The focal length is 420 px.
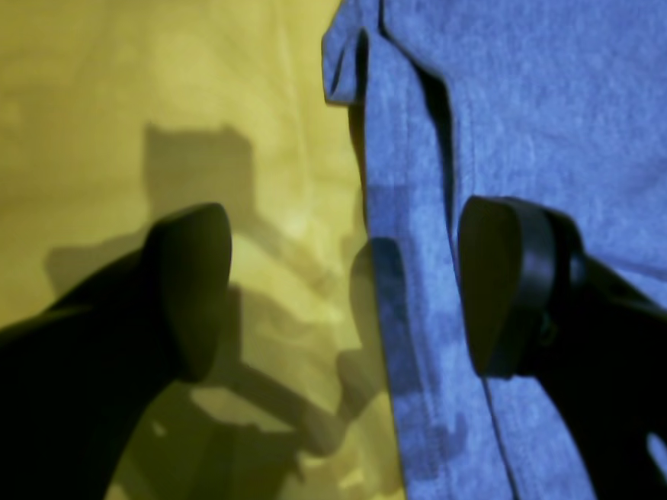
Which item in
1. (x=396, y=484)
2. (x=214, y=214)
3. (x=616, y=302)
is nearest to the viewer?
(x=616, y=302)

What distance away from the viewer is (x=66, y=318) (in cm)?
6.3

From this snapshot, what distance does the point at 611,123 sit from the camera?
0.18m

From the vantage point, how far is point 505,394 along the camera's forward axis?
0.17 meters

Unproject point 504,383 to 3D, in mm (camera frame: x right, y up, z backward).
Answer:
(70, -54, -165)

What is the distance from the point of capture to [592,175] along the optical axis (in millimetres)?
180

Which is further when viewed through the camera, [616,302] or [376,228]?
[376,228]

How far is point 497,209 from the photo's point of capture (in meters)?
0.08

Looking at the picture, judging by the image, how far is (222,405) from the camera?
0.536 feet

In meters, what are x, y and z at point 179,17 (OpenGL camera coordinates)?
(-0.066, 0.100, -0.182)

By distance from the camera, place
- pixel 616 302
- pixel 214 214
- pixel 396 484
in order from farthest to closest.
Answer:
pixel 396 484 > pixel 214 214 > pixel 616 302

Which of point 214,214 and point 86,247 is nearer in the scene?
point 214,214

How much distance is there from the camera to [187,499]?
15.8 centimetres

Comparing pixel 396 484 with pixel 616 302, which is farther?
pixel 396 484

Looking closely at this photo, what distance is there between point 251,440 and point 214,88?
5.73 inches

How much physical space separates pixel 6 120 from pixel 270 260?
0.397 ft

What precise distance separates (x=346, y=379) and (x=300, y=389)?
1.9cm

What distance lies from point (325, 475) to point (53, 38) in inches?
8.28

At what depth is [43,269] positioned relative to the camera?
0.553 feet

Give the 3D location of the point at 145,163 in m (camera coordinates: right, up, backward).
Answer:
(-0.077, 0.036, -0.175)

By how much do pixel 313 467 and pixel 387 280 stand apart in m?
0.08

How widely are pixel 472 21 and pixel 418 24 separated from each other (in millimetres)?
26

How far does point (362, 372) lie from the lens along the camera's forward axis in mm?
166
